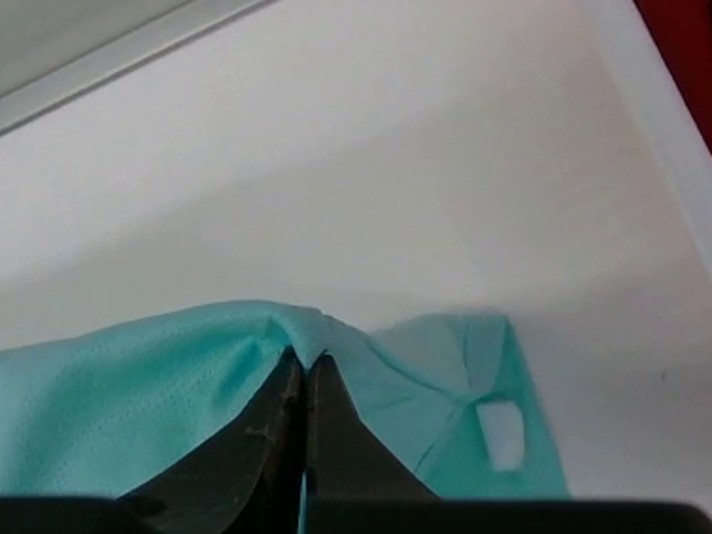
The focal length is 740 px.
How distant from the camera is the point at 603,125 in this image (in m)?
0.31

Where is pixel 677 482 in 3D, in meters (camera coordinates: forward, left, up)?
(0.268, -0.116, -0.078)

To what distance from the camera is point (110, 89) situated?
0.40 meters

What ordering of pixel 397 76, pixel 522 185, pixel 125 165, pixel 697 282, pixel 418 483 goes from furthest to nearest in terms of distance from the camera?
pixel 125 165, pixel 397 76, pixel 522 185, pixel 697 282, pixel 418 483

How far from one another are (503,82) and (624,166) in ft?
0.22

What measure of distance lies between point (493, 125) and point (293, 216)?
99 mm

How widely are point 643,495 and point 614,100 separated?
0.16 metres

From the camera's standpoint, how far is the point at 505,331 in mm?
301

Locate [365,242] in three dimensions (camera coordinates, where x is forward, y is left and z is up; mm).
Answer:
(331, -4, 11)

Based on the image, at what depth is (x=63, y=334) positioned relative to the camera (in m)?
0.37

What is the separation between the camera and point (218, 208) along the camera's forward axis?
1.178 ft

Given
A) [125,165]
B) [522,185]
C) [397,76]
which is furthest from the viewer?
[125,165]

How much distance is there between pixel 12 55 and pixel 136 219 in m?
0.14

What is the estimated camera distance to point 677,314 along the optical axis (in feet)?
0.93

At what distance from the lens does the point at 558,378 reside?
29.0 centimetres

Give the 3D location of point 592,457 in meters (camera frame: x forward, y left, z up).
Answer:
(0.279, -0.089, -0.072)

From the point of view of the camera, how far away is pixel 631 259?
0.29 meters

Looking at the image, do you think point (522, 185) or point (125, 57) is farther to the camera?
point (125, 57)

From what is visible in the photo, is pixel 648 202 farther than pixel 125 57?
No

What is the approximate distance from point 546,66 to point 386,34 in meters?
0.08

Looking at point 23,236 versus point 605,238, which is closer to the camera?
point 605,238

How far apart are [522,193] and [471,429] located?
10.1 cm

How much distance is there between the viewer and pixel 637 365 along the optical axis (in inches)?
11.13
